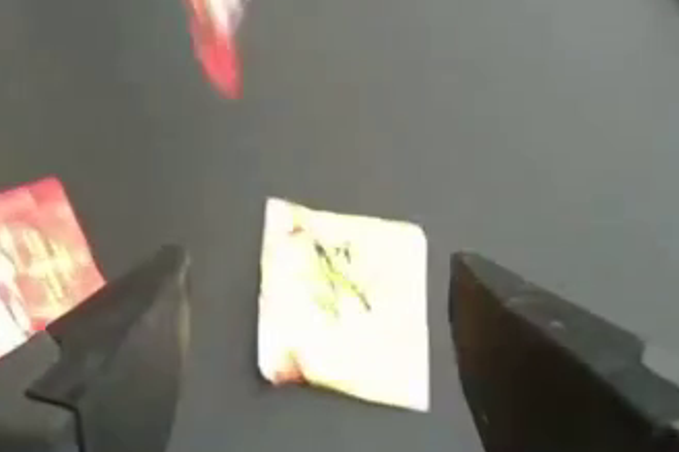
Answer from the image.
Is the pale packet at (343, 304) within a radius of 40 cm around the gripper fingertips? (Y/N)
Answer:
Y
